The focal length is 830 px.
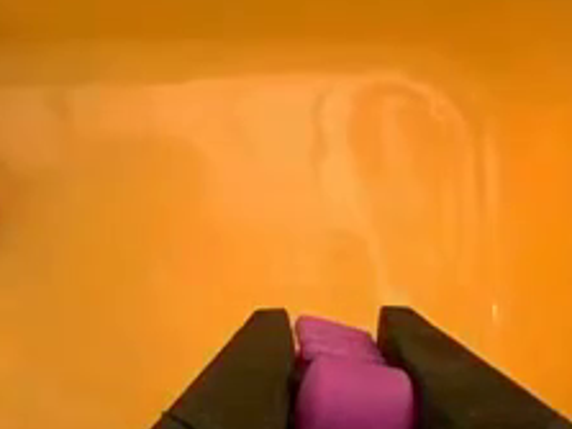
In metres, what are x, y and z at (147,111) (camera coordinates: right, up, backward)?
(-0.026, 0.019, -0.153)

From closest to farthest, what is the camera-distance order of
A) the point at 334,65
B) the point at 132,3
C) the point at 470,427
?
the point at 470,427
the point at 132,3
the point at 334,65

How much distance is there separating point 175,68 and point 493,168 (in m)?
0.064

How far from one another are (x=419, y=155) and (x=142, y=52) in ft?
0.184

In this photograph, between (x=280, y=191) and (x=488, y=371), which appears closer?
(x=488, y=371)

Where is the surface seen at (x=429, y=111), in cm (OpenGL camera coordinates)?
(2.8, 2.0, -16.2)

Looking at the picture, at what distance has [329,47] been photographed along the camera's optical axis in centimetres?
15.5

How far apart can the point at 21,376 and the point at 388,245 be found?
0.072 metres

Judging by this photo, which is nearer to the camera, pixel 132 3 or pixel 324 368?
pixel 324 368

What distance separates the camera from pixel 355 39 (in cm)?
15.4

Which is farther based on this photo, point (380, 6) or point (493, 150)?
point (493, 150)

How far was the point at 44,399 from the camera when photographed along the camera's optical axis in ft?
0.493

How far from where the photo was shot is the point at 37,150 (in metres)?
0.149

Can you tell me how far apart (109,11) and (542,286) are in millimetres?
92

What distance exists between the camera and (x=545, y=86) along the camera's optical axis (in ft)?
0.484

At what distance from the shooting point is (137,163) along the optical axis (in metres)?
0.153

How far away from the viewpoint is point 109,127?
0.497 ft

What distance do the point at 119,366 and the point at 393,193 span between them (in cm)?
6.1

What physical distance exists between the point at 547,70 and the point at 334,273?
0.053 metres

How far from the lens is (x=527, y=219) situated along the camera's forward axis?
0.521 ft

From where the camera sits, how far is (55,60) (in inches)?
5.81

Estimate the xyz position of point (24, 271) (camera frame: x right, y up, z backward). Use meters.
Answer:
(-0.047, -0.010, -0.149)

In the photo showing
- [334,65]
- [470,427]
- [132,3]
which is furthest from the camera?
[334,65]
